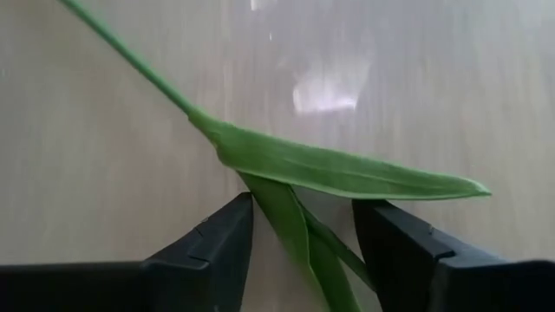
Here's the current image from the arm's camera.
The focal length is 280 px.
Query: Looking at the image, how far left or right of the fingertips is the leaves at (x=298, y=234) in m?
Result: 0.005 meters to the left.
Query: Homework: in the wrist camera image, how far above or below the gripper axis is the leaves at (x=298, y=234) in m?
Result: 0.003 meters down.
